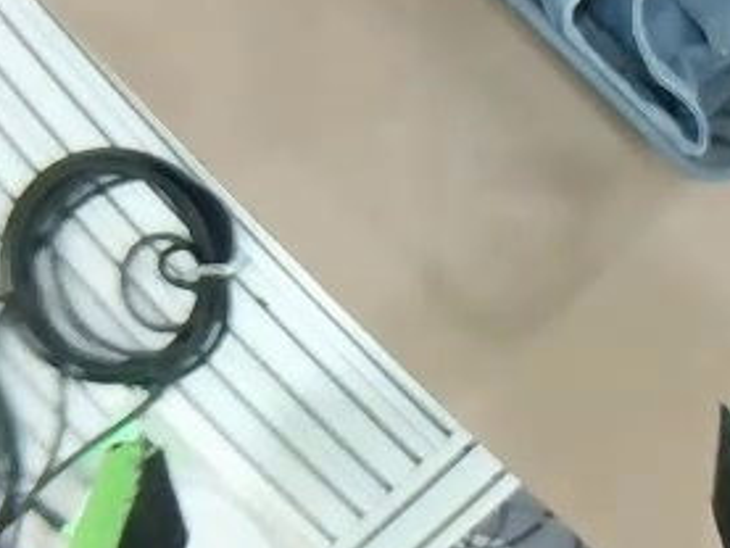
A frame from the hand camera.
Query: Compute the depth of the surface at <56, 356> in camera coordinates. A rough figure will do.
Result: About 0.69 m
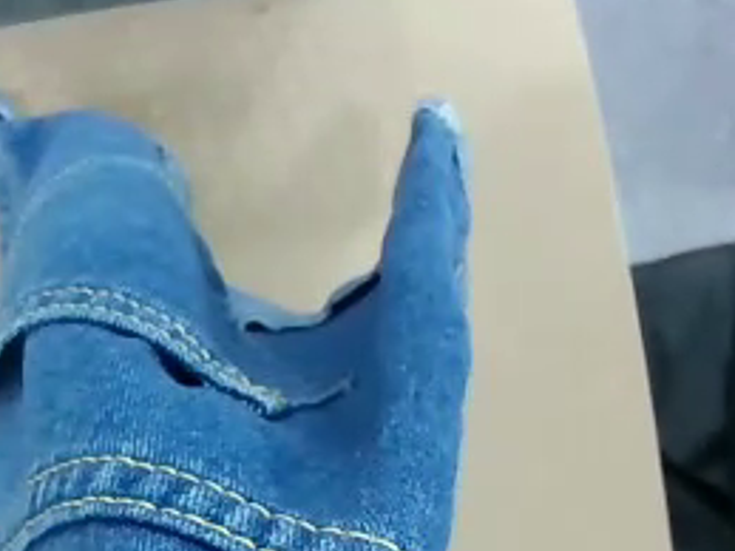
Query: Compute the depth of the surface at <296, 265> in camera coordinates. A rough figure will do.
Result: About 0.57 m
